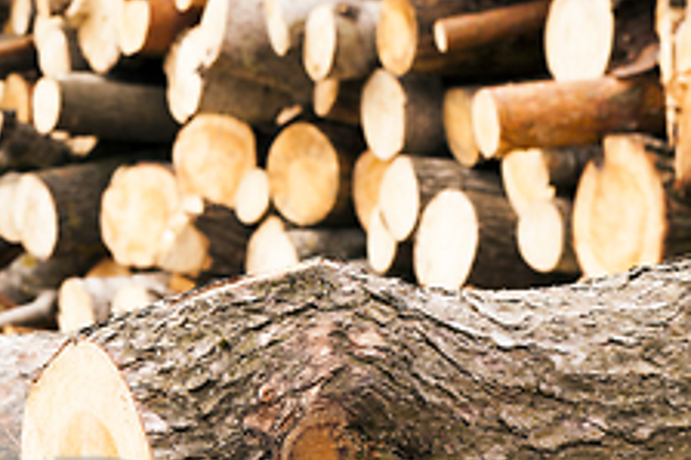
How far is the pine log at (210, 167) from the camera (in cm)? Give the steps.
Edges: (216, 114), (217, 204)
Actual size ≈ 32.0 cm
Size in the image = √((217 − 216)² + (204 − 114)²) = 90 px
Focal length ≈ 2890 px
Depth = focal length × actual size ÷ size in the image = 2890 × 32.0 ÷ 90 = 1027.6 cm
